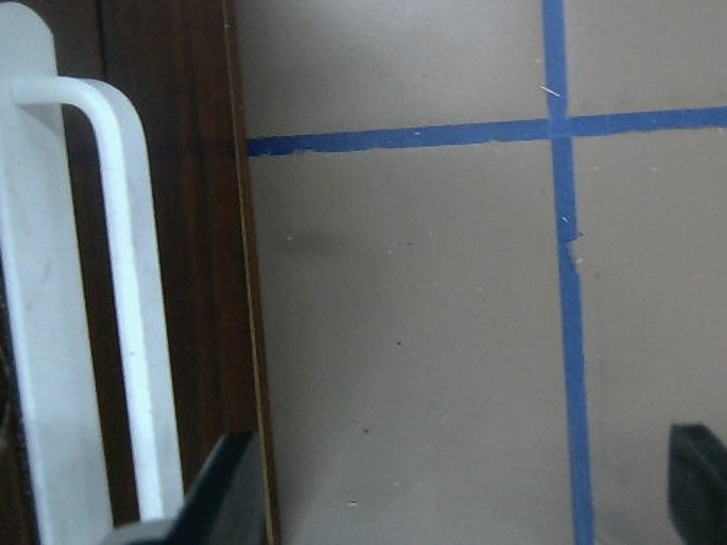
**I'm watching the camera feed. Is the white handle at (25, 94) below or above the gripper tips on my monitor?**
Above

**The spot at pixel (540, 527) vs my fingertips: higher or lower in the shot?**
Lower

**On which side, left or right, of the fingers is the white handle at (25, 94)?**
Left

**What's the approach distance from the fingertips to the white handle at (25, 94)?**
Approx. 3.1 centimetres

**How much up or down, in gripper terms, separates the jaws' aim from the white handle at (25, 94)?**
Up 8.4 centimetres

